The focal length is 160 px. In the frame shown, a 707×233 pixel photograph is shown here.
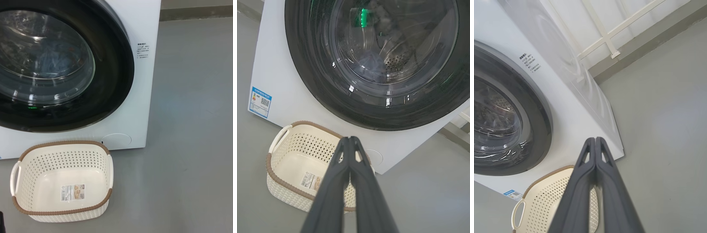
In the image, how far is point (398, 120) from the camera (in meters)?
0.45

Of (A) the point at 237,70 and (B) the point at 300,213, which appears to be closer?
(B) the point at 300,213

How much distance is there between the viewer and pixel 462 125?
1.57 meters

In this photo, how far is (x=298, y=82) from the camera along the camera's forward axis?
464 mm

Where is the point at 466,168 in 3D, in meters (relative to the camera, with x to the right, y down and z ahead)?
(0.866, 0.396, 1.201)

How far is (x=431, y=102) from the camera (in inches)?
16.25

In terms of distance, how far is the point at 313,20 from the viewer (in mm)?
353

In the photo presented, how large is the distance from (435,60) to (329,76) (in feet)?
0.90

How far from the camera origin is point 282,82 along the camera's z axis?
0.47 metres

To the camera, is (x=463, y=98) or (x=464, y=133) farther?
(x=464, y=133)

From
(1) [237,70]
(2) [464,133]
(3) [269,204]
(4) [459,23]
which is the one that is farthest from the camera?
(2) [464,133]

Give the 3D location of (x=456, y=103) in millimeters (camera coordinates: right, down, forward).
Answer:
(258, -34, 395)

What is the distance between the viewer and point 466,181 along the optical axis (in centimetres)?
105.7

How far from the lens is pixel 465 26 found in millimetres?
317

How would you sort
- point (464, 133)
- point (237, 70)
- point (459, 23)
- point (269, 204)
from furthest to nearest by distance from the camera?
1. point (464, 133)
2. point (237, 70)
3. point (269, 204)
4. point (459, 23)

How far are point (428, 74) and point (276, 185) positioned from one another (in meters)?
0.46

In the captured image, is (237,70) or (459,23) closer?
(459,23)

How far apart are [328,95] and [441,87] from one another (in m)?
0.29

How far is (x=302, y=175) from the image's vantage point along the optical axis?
51.8 cm

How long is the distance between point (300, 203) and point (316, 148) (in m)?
0.21

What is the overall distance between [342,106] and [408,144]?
276 millimetres

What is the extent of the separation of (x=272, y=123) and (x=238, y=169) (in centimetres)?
20.5

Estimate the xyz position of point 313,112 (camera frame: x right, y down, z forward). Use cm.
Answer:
(-13.4, -1.4, 52.3)
